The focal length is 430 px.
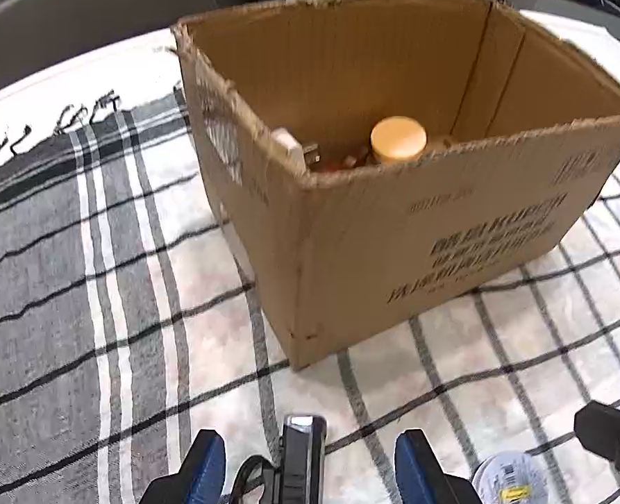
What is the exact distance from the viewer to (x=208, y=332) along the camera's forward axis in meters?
0.26

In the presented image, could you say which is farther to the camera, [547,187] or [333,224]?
[547,187]

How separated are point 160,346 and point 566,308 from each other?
29.1 cm

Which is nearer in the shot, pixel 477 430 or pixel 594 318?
pixel 477 430

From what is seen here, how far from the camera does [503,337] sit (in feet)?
0.87

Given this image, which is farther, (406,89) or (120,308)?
(406,89)

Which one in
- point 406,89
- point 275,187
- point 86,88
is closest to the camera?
point 275,187

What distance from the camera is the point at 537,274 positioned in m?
0.30

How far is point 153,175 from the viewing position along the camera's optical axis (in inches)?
13.14

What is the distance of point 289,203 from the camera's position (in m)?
0.13

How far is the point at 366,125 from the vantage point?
1.038ft

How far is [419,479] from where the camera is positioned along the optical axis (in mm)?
85

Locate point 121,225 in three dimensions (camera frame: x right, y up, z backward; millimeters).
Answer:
(-142, 25, -303)

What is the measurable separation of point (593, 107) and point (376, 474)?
27.1 centimetres

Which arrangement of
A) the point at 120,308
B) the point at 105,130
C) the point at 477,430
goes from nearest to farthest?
the point at 477,430
the point at 120,308
the point at 105,130

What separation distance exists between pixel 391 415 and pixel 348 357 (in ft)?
0.14

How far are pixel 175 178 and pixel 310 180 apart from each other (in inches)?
9.42

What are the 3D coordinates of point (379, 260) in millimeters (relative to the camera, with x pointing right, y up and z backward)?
(28, -3, -173)

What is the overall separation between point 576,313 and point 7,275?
1.448ft

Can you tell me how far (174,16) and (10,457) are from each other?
55.0 cm

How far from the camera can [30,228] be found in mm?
301

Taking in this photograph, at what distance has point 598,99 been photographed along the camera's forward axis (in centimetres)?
22.0

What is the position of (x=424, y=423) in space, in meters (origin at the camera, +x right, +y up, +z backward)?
(0.068, -0.099, -0.230)
